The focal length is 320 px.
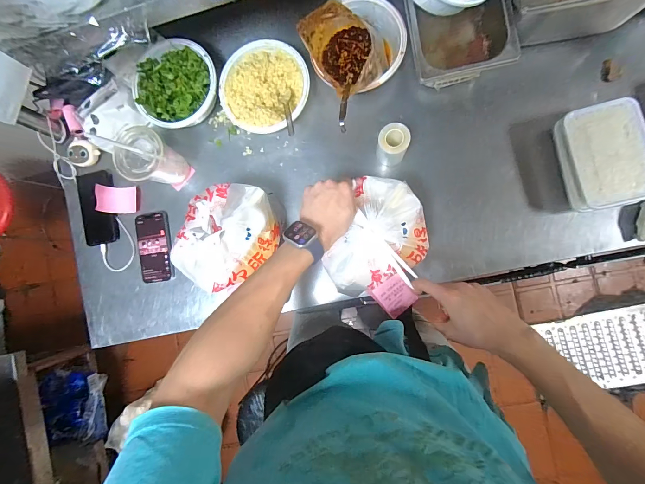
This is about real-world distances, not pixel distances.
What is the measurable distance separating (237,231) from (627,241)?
681 millimetres

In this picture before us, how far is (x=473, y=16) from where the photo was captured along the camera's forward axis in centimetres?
58.7

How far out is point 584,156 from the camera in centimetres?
54.2

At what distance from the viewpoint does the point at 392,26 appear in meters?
0.596

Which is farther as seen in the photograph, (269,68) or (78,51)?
(269,68)

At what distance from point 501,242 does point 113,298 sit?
79.9 cm

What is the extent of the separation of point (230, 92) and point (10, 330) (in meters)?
1.997

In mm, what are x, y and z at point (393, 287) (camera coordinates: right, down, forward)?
(117, 74, 535)

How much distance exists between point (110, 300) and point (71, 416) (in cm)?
92.8

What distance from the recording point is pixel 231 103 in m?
0.625

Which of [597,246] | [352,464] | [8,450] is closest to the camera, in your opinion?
[352,464]

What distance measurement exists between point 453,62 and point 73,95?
0.800m

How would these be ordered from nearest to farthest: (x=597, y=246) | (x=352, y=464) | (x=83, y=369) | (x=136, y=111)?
(x=352, y=464) → (x=597, y=246) → (x=136, y=111) → (x=83, y=369)

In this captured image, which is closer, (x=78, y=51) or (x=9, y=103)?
(x=9, y=103)

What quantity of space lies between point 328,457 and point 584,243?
57.5 cm

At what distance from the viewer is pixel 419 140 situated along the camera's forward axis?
0.634 metres

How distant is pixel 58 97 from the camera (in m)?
0.749

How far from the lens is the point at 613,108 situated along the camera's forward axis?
0.529m

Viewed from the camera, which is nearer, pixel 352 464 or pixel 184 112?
pixel 352 464

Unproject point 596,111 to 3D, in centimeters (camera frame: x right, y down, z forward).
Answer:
(43.8, -20.8, 53.0)

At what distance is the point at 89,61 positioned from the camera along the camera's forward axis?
502 mm

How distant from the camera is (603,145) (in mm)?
539

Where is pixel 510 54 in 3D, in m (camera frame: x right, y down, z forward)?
(0.296, -0.295, 0.521)
